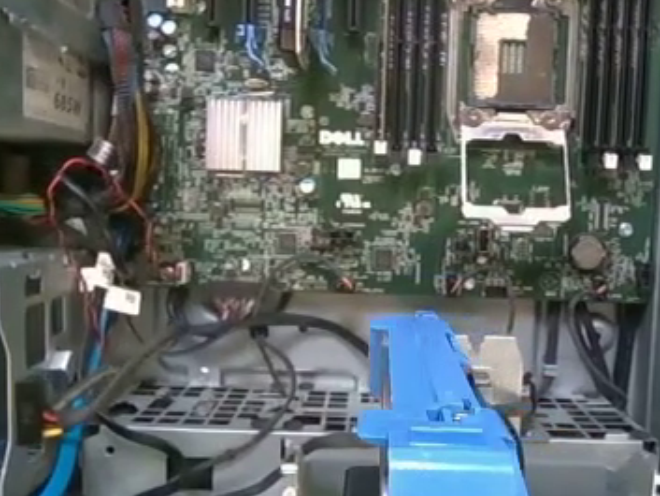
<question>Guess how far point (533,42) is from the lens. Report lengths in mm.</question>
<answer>439 mm</answer>
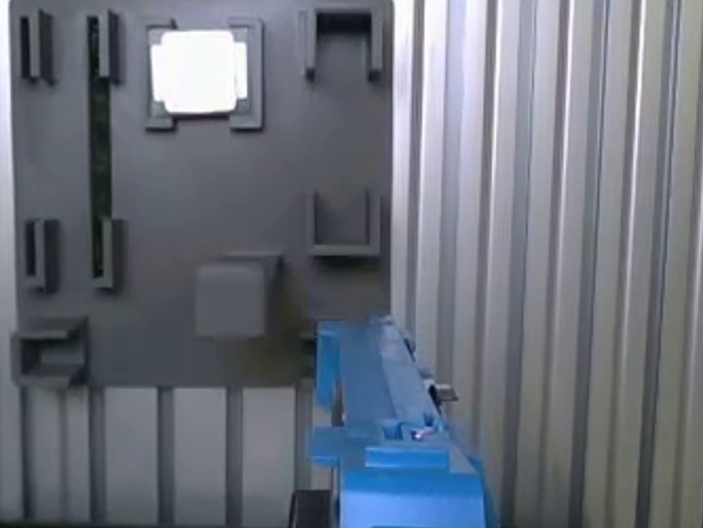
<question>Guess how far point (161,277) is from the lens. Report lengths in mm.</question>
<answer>450 mm</answer>
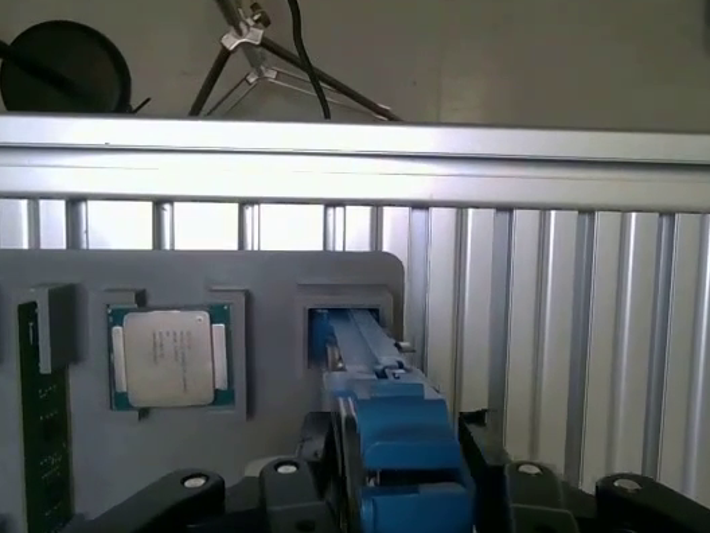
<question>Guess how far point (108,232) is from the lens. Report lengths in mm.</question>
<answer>241 mm</answer>
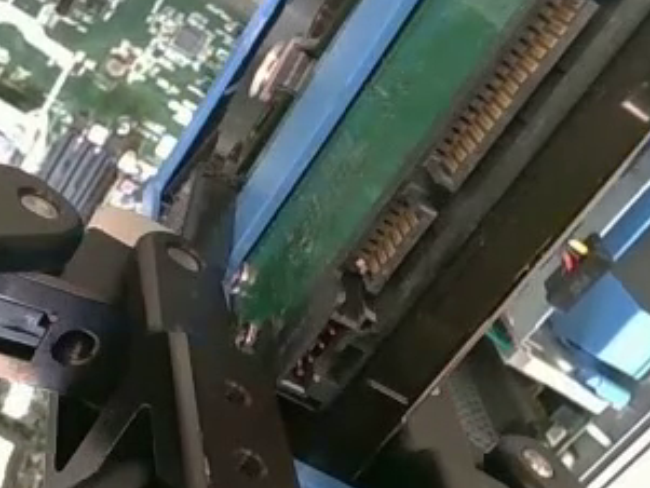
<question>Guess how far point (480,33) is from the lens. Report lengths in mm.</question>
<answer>106 mm</answer>
